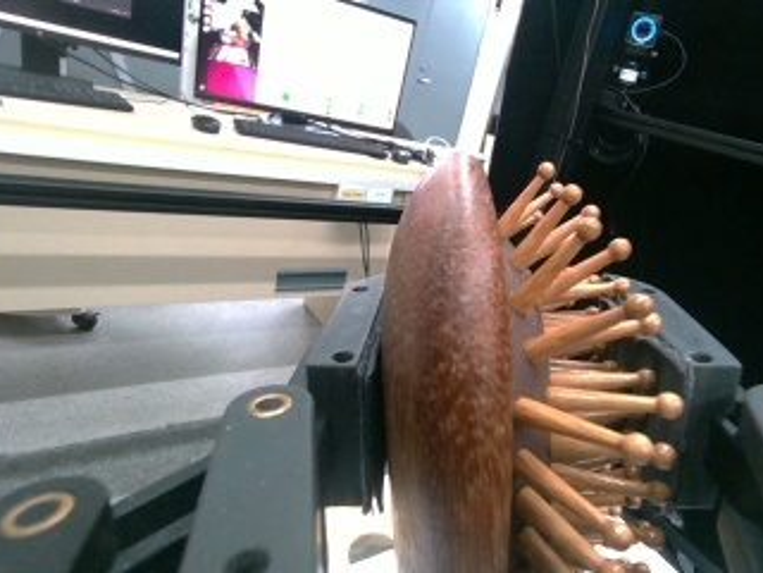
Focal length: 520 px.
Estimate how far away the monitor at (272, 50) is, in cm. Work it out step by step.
Actual span ≈ 59.8 cm
Edges: (199, 37), (403, 75)
Apparent span = √((403 - 199)² + (75 - 37)²) = 208 px
Distance = focal length × actual span / apparent span = 520 × 59.8 / 208 = 149.5 cm
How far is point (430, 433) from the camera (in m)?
0.071
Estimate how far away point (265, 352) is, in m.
1.748
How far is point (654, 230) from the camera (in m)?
1.327
